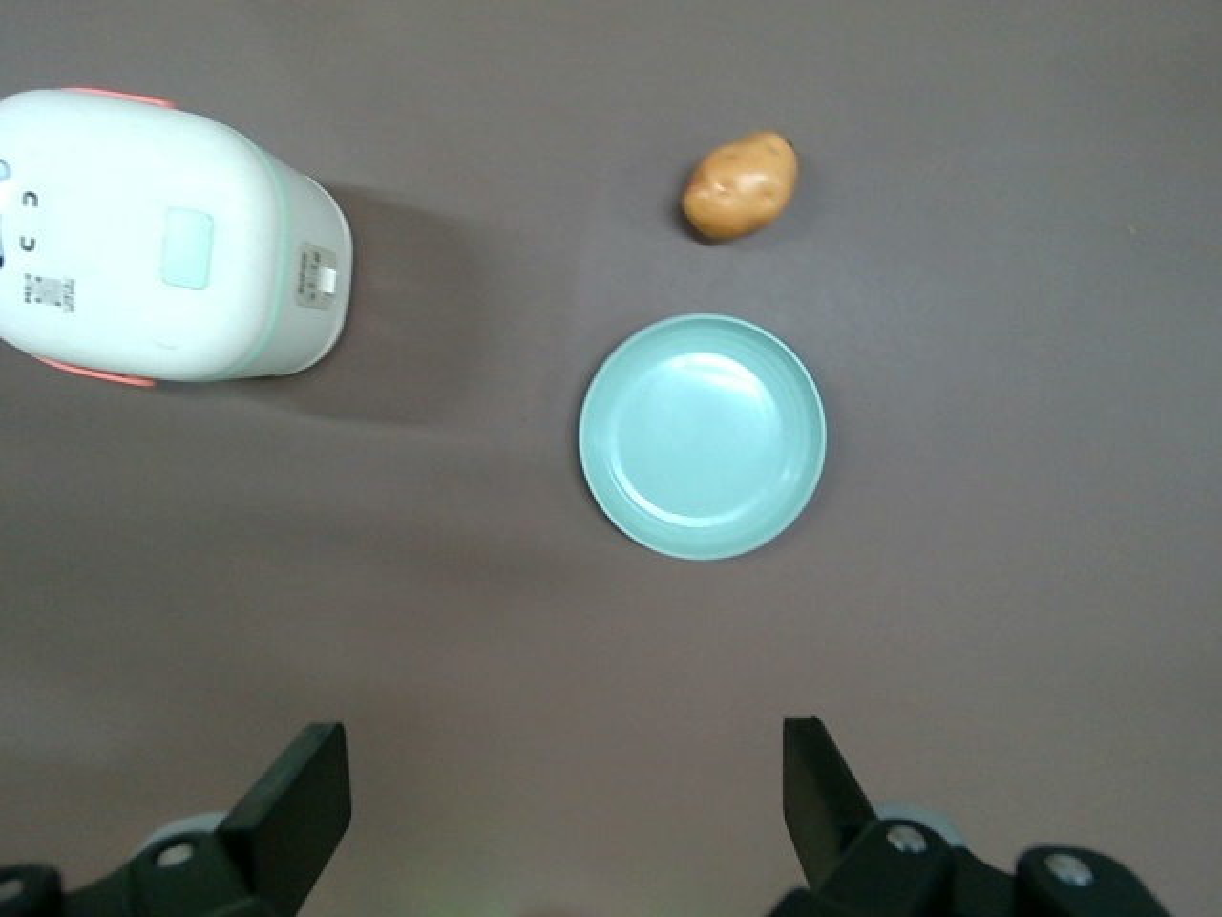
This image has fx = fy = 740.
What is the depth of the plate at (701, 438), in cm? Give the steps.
Physical span ~ 19.9 cm
Opposite edges: (579, 436), (825, 436)
Apparent span = 825 - 579 = 246 px
Distance from the camera = focal length * physical span / apparent span = 740 * 19.9 / 246 = 59.9 cm
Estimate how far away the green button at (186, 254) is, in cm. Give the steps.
Physical span ~ 4.4 cm
Opposite edges: (184, 286), (190, 210)
Apparent span = sqrt((190 - 184)**2 + (286 - 210)**2) = 76 px
Distance from the camera = focal length * physical span / apparent span = 740 * 4.4 / 76 = 42.8 cm
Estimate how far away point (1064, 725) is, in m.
0.642
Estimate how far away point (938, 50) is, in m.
0.573
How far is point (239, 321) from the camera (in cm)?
44.5
